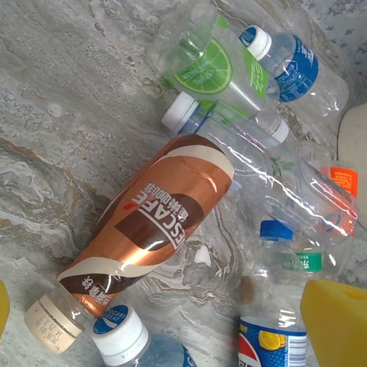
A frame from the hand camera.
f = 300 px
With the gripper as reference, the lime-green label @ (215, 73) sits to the right.
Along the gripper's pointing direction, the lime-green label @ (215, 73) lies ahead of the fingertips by 185 mm.
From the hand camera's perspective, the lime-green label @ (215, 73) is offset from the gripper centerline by 49 mm up.
